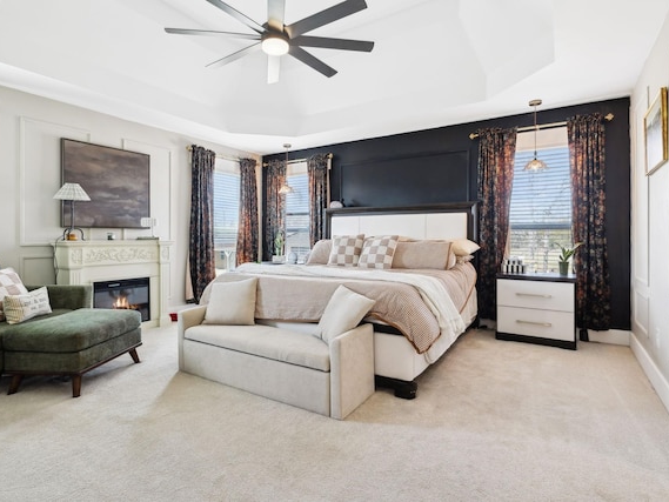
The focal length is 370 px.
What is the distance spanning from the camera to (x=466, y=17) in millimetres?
3579

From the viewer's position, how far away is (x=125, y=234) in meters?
4.90

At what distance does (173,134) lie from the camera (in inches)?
213

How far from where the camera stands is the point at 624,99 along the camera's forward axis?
12.8 feet

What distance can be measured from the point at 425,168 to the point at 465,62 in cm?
145

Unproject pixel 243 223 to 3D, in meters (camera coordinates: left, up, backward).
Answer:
(1.54, 0.46, -6.39)

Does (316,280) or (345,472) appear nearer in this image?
(345,472)

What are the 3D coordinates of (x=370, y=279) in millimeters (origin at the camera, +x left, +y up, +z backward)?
(-297, -230, -3010)

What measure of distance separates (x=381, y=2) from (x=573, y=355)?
3.88 meters

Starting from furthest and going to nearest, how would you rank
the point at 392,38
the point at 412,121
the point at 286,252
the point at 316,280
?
1. the point at 286,252
2. the point at 412,121
3. the point at 392,38
4. the point at 316,280

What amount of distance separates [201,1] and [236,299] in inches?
111

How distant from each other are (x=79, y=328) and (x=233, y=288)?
114 centimetres

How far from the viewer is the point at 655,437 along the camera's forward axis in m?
2.08

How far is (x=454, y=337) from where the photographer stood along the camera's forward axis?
3166 mm

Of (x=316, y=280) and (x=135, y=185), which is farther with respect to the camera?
(x=135, y=185)

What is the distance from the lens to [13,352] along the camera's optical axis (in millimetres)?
2764

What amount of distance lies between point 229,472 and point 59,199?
3.76 m

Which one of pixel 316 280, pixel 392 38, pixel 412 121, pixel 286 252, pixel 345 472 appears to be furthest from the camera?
pixel 286 252

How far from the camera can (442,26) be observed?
3.77 meters

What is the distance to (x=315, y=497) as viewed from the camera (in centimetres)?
165

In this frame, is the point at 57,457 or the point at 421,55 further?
the point at 421,55

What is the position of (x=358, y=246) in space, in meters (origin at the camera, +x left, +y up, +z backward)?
(-0.29, 0.06, -4.58)

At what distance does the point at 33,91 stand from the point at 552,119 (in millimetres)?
5690
